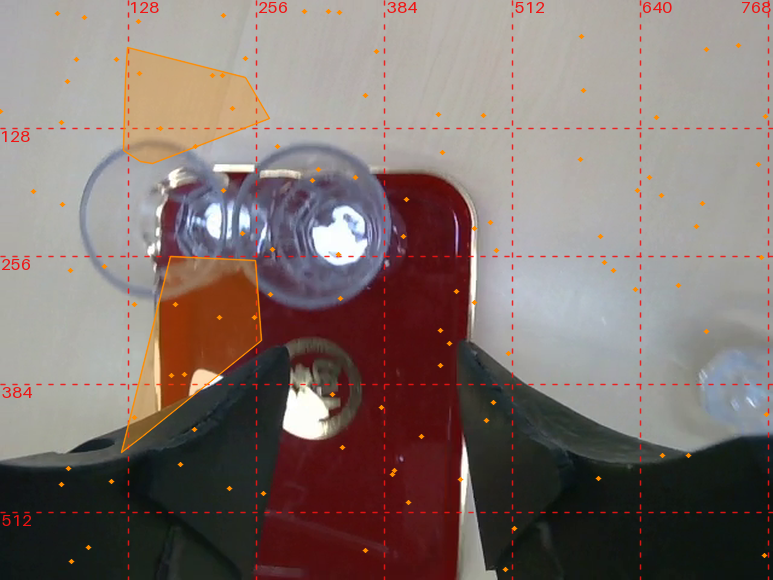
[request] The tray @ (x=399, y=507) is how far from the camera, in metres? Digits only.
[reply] 0.26
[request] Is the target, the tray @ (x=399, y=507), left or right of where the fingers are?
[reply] right
